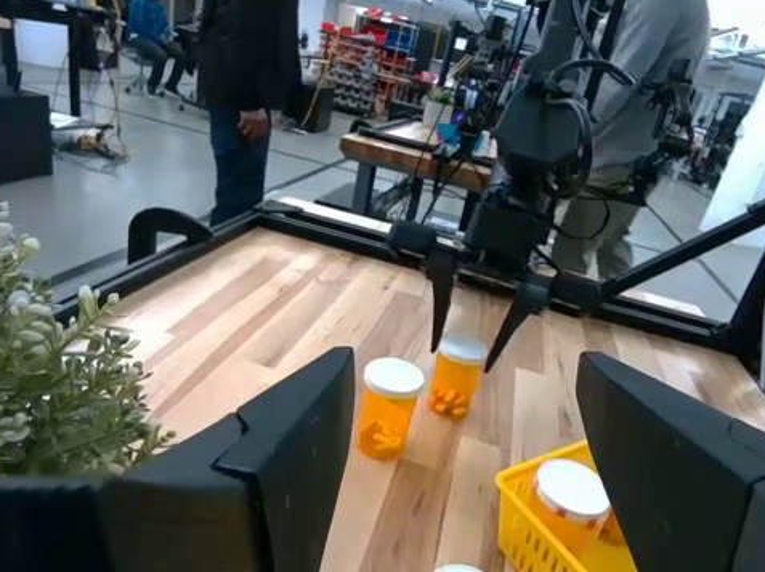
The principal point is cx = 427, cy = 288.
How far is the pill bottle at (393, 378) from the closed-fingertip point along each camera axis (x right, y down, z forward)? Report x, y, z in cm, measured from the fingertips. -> (-3.4, 4.7, 27.1)
